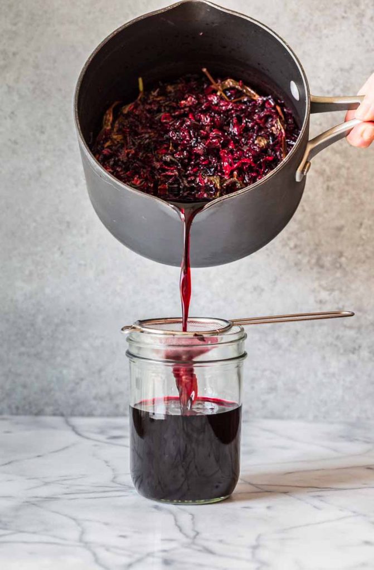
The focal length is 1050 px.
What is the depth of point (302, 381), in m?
0.931
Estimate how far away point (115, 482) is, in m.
0.761
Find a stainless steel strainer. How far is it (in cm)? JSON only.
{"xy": [221, 324], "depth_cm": 74.5}
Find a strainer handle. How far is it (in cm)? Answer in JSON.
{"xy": [293, 317], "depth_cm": 78.5}
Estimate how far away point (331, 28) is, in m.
0.893
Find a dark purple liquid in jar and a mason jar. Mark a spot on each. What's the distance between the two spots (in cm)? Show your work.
Dark purple liquid in jar: pixel (185, 448), depth ≈ 70.1 cm
Mason jar: pixel (184, 413), depth ≈ 70.4 cm
Offset across the image ≈ 2.3 cm
Depth offset = 70.4 - 70.1 = 0.3 cm
Straight-line distance = sqrt(offset across the image^2 + depth offset^2) = sqrt(2.3^2 + 0.3^2) = 2.3 cm
